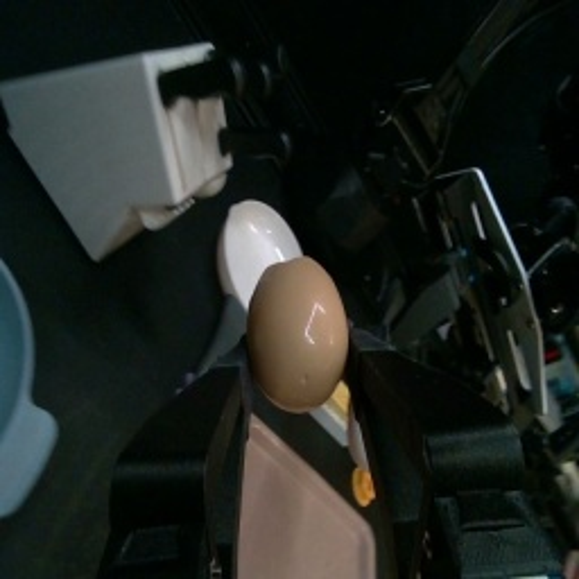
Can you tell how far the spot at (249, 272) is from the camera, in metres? About 0.380 m.
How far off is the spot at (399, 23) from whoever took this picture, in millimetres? About 540 mm.
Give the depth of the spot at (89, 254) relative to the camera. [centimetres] About 26.1 cm.
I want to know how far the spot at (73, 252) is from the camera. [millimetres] About 260 mm.
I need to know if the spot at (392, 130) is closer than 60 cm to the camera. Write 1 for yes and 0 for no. 1
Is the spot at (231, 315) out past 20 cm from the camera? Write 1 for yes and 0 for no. 1
